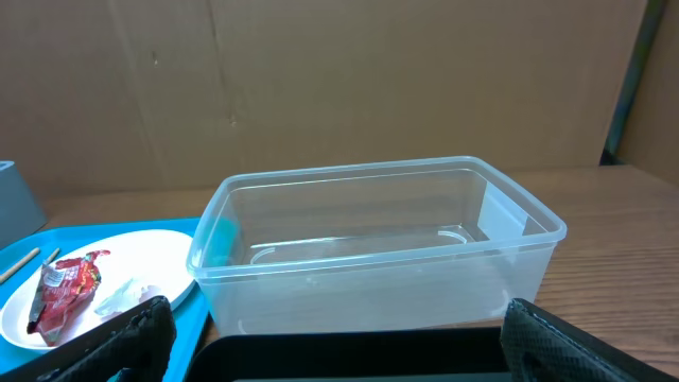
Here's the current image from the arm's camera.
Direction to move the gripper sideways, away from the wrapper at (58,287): right.
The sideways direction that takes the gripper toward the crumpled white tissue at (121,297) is left.
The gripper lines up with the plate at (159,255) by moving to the left.
